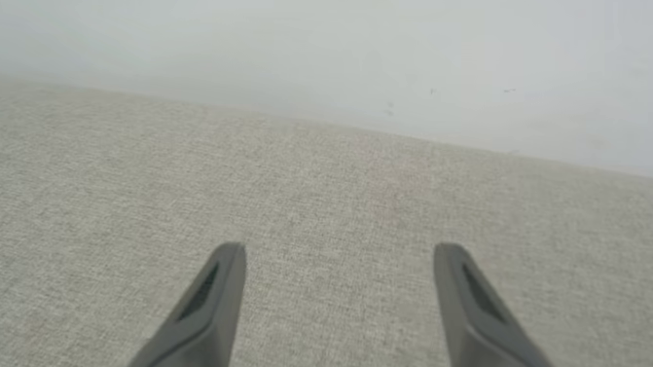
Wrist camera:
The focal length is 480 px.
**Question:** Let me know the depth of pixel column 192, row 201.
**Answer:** The distance between the lens and pixel column 192, row 201 is 25 centimeters.

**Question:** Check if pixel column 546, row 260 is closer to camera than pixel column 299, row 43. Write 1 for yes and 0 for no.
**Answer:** 1

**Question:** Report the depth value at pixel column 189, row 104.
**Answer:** The range from the camera to pixel column 189, row 104 is 38 centimeters.

